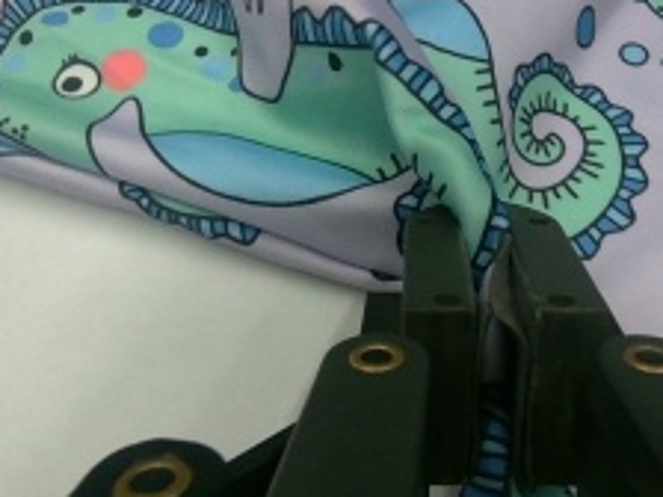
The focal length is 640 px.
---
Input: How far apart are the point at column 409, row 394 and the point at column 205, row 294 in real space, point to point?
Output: 0.062 m
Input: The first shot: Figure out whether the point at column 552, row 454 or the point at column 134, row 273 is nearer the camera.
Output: the point at column 552, row 454
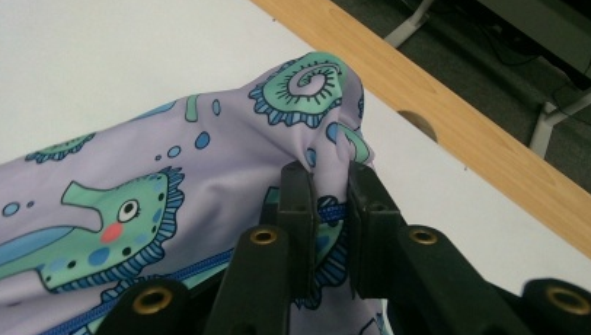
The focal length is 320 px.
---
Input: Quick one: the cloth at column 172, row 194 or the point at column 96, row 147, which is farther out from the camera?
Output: the point at column 96, row 147
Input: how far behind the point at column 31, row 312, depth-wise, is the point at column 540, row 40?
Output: 1.134 m
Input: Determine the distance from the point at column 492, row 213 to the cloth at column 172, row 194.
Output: 0.226 m
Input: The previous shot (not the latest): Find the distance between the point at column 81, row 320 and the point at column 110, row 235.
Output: 0.018 m
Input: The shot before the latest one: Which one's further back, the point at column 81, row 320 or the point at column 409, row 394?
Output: the point at column 81, row 320
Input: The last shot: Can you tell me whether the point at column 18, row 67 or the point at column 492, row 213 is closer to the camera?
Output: the point at column 18, row 67
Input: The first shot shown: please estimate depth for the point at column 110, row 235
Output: 0.126 m
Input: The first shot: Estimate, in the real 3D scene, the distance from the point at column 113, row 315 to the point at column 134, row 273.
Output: 0.012 m
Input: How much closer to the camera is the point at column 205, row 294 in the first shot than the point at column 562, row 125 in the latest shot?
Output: 1.305 m
